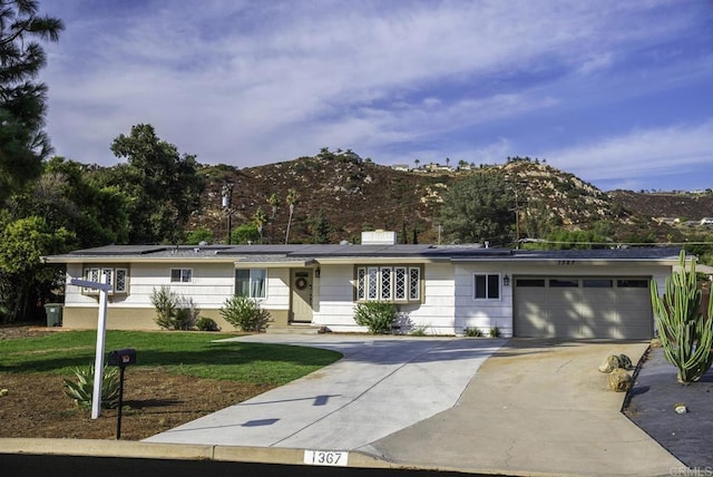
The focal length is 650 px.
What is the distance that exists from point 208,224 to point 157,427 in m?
65.2

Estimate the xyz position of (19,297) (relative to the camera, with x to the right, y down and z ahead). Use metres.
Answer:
(-13.66, 2.37, 26.31)

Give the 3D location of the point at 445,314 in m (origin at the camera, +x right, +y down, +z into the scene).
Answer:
(2.93, 2.52, 21.44)

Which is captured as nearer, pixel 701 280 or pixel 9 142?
pixel 9 142

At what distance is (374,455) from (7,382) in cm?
875

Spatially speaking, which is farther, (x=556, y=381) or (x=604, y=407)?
(x=556, y=381)

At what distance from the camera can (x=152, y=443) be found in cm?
857

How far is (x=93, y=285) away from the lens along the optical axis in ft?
32.9

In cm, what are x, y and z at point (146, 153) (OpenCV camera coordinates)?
(-1364, -554, 4216)

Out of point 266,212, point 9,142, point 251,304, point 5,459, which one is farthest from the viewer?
point 266,212

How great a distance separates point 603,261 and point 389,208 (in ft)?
196

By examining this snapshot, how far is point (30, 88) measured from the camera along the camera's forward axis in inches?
532

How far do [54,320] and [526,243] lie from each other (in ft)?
114

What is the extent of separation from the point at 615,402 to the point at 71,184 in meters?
25.8

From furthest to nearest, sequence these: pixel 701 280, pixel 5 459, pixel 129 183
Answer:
pixel 129 183, pixel 701 280, pixel 5 459

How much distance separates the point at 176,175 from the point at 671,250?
105 ft

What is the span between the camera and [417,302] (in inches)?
848

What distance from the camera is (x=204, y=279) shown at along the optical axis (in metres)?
23.9

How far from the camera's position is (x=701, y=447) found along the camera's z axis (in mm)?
7906

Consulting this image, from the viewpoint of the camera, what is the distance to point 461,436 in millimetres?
8969

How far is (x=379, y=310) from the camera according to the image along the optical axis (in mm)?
21594

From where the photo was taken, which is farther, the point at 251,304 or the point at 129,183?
the point at 129,183

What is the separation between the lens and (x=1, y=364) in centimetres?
1519
